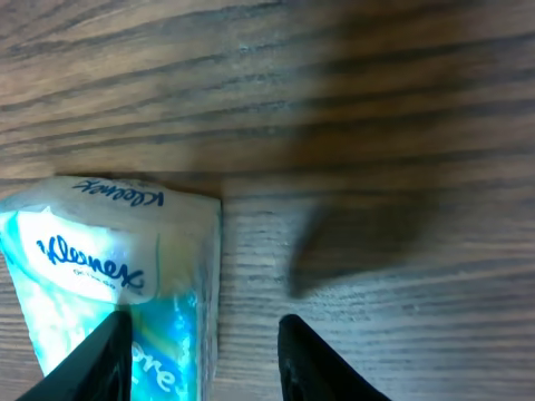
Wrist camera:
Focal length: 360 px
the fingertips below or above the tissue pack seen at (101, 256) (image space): below
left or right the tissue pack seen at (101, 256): left
